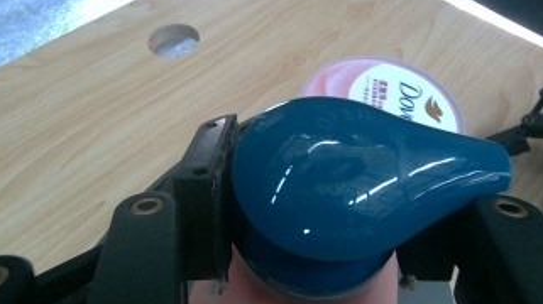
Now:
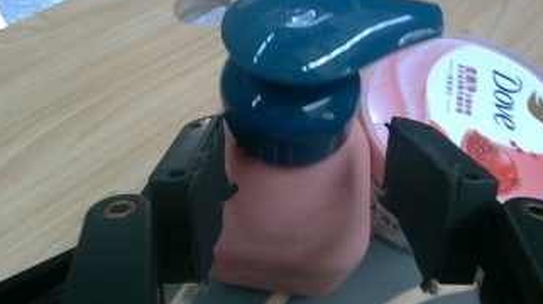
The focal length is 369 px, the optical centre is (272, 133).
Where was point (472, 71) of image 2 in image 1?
[384, 84]
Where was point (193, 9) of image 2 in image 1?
[165, 42]
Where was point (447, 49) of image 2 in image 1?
[365, 68]
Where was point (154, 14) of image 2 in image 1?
[132, 49]
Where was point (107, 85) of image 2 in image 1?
[93, 112]
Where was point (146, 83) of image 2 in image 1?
[127, 109]
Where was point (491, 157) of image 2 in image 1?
hidden
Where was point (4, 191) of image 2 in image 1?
[7, 207]
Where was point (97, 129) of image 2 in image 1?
[86, 150]
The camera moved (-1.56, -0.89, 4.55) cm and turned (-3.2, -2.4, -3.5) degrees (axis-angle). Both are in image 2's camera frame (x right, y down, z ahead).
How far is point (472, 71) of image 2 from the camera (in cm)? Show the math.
Same point in image 1: (384, 84)
Lens distortion: small
With the camera's turn undone = (384, 84) rotated by (3.2, 2.4, 3.5) degrees = (406, 70)
Parallax in x = 406 - 472 = -66 px
Pixels from centre = 406 - 272 = 134 px
Depth = (focal length × move right - pixels from centre × move ahead) / parallax = (369 × (-1.56) - 134 × 4.55) / (-66) = (-575.64 - 609.7) / (-66) = -1185.34 / (-66) = 18.0 cm
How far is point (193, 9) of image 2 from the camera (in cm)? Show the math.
Same point in image 1: (165, 42)
Lens distortion: small
With the camera's turn undone = (165, 42) rotated by (3.2, 2.4, 3.5) degrees = (186, 15)
Parallax in x = 186 - 193 = -7 px, too small to triangulate
Depth by eye ≈ 32.0 cm
